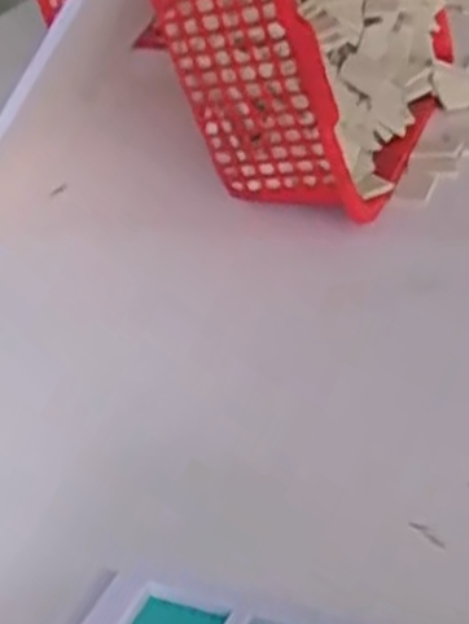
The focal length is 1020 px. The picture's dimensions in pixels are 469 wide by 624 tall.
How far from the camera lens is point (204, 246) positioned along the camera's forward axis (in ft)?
3.324

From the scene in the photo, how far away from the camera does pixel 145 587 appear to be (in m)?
0.562

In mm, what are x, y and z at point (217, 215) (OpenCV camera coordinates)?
(-18, -99, 1065)

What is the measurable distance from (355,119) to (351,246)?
175 mm

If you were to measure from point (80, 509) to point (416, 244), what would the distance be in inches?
17.26

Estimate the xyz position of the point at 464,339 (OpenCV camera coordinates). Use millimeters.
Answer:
(207, 25, 909)

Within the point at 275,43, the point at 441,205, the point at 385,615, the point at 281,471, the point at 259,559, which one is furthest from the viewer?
the point at 441,205

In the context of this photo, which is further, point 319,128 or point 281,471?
point 319,128

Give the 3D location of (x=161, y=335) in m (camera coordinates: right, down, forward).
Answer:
(-0.066, 0.022, 0.928)

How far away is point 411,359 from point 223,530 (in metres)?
0.238

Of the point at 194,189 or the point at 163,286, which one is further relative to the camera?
the point at 194,189

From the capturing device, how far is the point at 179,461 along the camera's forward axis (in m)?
0.840

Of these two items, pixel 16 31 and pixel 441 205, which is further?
pixel 16 31

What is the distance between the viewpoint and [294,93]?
0.981 metres

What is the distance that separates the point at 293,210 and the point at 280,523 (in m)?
0.391

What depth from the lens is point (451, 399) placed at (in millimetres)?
852

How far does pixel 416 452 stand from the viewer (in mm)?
790

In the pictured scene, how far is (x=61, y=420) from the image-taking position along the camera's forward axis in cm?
87.1

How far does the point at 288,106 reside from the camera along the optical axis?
3.266 feet

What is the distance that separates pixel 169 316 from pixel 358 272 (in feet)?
0.614

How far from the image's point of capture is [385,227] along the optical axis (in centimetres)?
103.6

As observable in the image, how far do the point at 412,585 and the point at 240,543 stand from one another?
0.487ft

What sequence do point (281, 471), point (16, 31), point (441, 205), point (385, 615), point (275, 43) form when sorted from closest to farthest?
1. point (385, 615)
2. point (281, 471)
3. point (275, 43)
4. point (441, 205)
5. point (16, 31)
